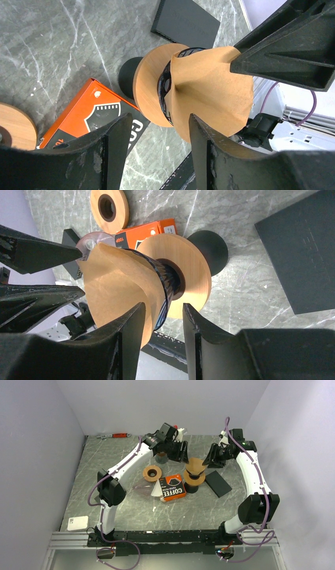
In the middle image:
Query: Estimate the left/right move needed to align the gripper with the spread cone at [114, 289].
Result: Looks like 1.9 inches to the left.
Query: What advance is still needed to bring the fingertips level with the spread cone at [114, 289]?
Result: Still 0.8 inches.
